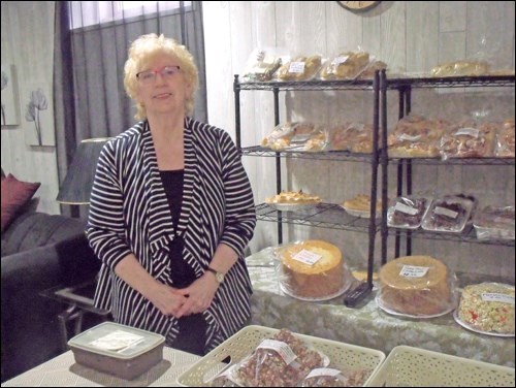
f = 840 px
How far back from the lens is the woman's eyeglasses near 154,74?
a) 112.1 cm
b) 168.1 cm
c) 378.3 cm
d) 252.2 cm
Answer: d
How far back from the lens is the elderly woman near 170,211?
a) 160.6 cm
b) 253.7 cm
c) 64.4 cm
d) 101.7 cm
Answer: b
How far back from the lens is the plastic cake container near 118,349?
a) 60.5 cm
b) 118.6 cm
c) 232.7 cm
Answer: c
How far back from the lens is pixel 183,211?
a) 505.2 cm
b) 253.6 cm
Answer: b
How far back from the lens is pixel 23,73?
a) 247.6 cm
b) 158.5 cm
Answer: a
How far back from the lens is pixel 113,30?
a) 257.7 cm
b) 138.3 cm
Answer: a
